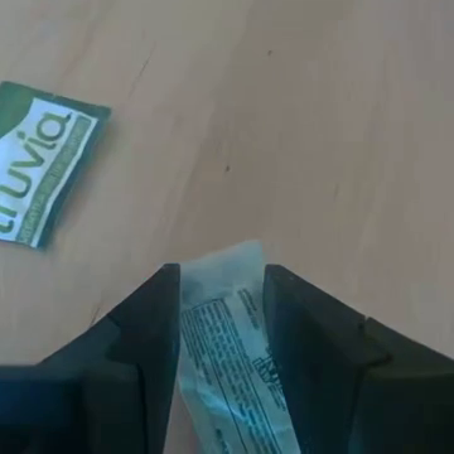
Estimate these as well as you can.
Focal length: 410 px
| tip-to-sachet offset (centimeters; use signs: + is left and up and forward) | [0.0, -0.6, -0.8] |
